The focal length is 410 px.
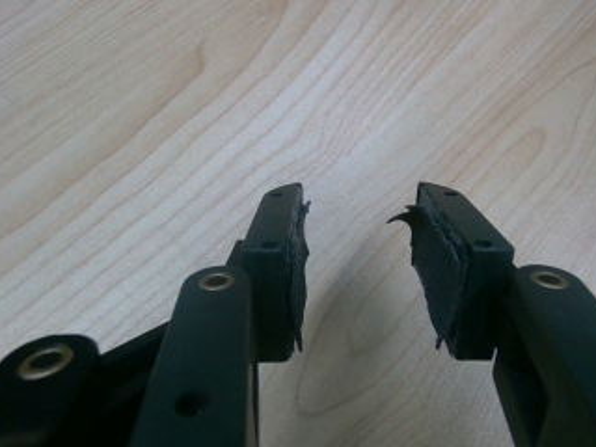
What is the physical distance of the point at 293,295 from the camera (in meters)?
0.082

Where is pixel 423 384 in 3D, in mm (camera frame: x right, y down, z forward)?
(35, 45, 109)

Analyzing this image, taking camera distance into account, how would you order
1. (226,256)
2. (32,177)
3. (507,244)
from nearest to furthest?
(507,244)
(226,256)
(32,177)

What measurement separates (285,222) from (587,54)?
155 millimetres

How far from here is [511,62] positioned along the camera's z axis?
157mm

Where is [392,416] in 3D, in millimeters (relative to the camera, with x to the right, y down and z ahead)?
(25, 52, 107)

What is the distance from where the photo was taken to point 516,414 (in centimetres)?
6.6

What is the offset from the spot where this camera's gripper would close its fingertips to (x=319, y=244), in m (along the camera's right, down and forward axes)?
(-0.012, 0.005, 0.021)

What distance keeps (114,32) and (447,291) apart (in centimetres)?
18.6

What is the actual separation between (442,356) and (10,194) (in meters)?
0.158

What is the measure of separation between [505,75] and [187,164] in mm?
129

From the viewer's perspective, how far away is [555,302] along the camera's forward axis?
6.4 centimetres

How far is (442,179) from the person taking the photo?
13.7 centimetres

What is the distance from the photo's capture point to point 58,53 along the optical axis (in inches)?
7.34

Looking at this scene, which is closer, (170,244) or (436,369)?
(436,369)

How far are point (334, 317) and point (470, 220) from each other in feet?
0.177

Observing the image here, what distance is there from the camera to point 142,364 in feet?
0.220

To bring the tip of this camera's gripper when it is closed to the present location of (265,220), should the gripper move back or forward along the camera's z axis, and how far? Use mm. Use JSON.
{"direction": "back", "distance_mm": 21}

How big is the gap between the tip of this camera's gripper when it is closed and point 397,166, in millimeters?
41

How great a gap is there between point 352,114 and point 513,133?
0.196 ft

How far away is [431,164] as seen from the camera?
140mm

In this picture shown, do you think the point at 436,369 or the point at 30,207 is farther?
the point at 30,207

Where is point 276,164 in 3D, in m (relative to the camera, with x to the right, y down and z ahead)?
(-0.007, -0.021, 0.147)

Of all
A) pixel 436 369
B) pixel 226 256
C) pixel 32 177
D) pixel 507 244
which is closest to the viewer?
pixel 507 244

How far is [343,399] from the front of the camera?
4.33 inches

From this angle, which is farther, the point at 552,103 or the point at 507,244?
the point at 552,103

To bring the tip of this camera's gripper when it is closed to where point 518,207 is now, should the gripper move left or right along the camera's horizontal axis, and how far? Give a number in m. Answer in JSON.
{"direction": "right", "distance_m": 0.054}
